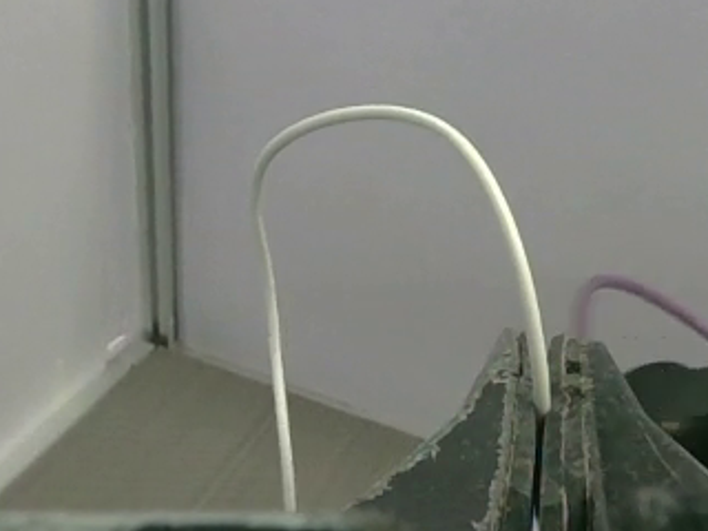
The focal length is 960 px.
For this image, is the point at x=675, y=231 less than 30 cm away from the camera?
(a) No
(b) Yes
a
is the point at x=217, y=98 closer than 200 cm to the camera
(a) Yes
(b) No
a
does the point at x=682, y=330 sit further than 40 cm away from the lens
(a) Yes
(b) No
a
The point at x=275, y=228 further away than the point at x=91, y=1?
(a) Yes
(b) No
a
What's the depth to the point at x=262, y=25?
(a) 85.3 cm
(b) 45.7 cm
a
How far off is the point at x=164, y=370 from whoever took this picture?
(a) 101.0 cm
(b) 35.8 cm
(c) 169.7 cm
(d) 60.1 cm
a
